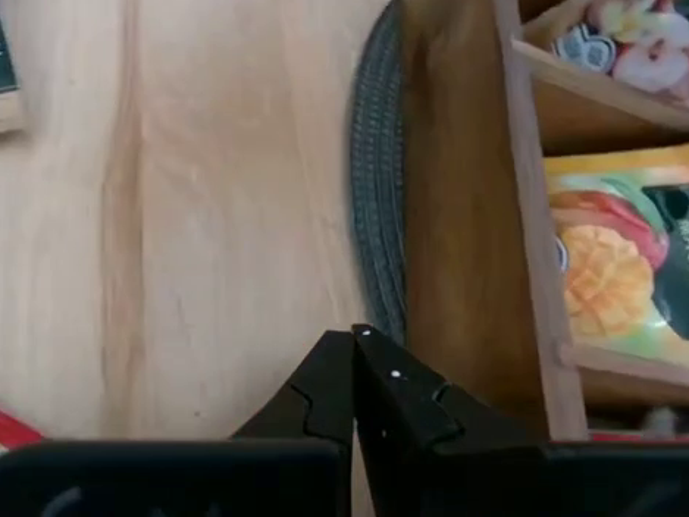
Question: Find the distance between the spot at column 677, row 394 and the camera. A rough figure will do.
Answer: 0.11 metres

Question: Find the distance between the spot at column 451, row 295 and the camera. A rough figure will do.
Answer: 0.12 metres

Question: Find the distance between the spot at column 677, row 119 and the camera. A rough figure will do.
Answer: 0.14 metres

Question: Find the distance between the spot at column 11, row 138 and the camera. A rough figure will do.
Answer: 0.11 metres

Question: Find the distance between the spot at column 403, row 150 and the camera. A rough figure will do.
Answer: 0.16 metres

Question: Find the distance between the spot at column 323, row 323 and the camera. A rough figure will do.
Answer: 0.12 metres

